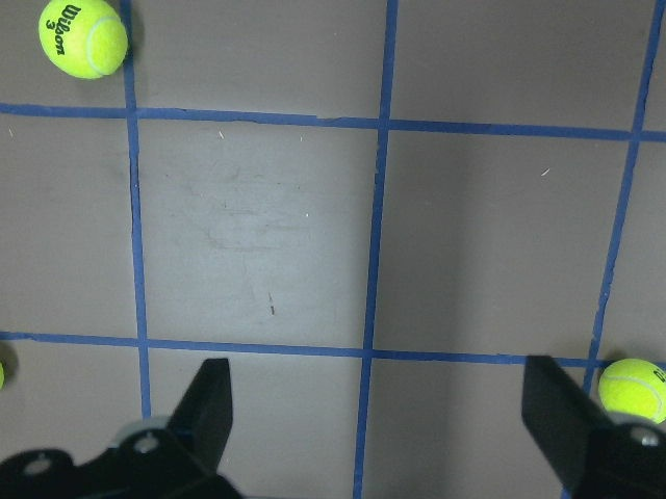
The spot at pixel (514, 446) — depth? About 55.0 cm.
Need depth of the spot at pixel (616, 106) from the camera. About 45.9 cm.
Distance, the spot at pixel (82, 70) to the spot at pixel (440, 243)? About 35.9 cm.
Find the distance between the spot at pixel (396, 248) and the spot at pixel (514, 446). About 27.0 cm.
